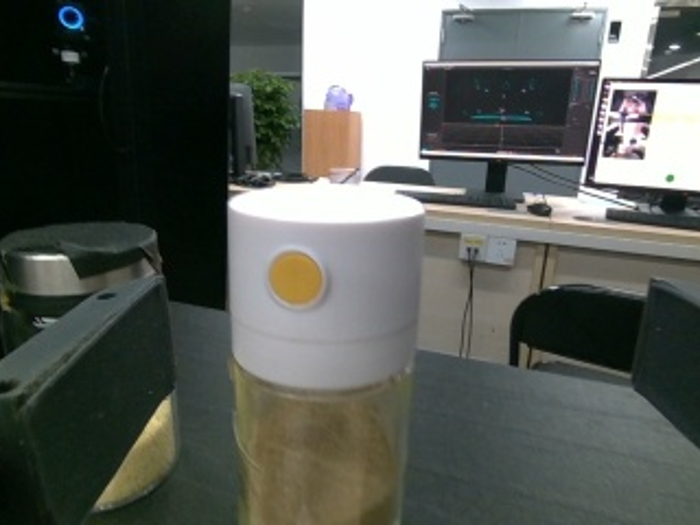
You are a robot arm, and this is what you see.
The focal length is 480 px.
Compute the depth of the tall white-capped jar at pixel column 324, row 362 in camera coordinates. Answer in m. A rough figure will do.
It's roughly 0.13 metres from the lens.
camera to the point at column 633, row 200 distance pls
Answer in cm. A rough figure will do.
About 169 centimetres from the camera.
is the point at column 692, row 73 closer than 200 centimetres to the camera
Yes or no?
no
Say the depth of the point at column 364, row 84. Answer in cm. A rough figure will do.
Estimated at 444 centimetres.
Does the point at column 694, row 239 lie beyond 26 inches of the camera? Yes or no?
yes
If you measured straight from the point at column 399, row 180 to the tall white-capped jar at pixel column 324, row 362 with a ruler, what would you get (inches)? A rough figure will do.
That's roughly 94 inches.
